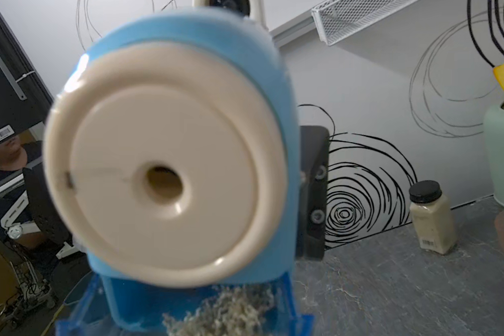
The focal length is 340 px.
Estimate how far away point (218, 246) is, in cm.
7.0
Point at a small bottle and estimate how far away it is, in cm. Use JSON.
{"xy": [431, 215], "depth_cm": 50.9}
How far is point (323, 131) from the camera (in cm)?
17.1
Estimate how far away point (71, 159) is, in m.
0.07
